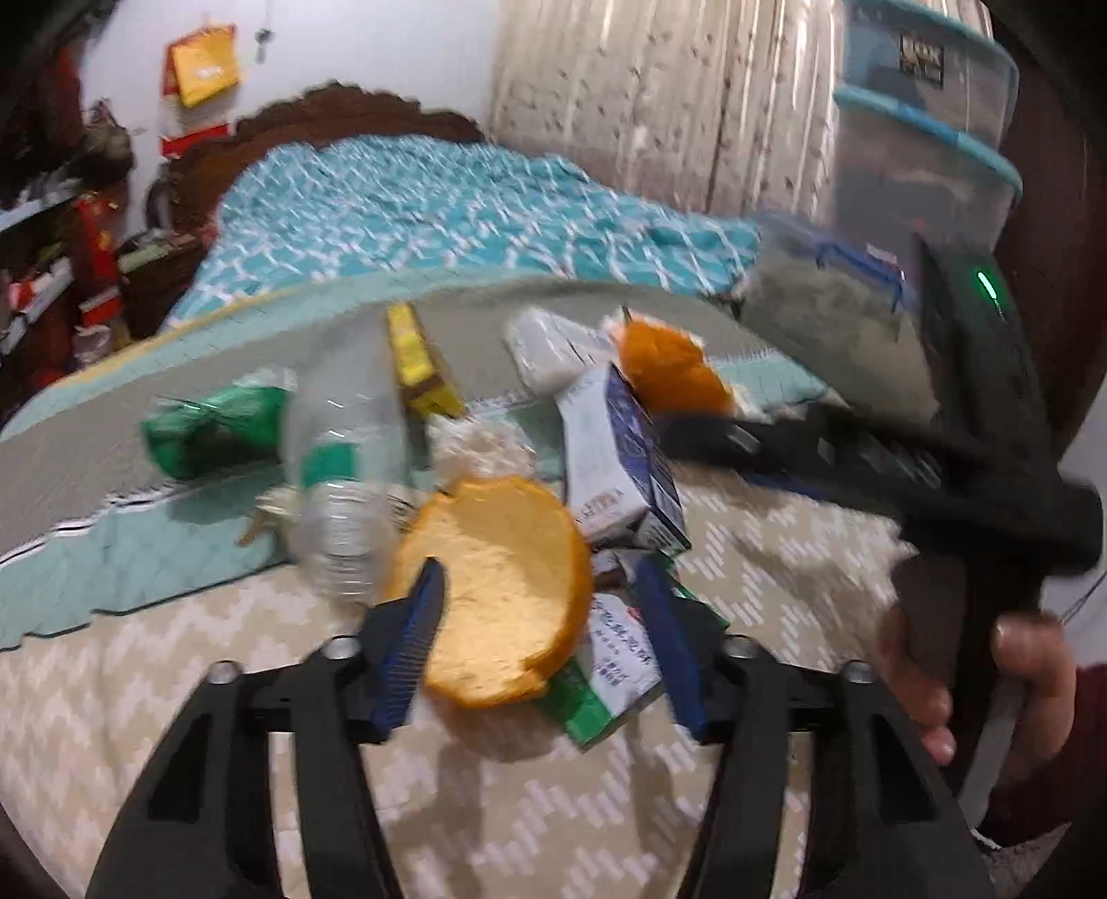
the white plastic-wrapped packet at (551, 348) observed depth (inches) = 11
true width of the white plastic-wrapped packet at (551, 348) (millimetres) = 55
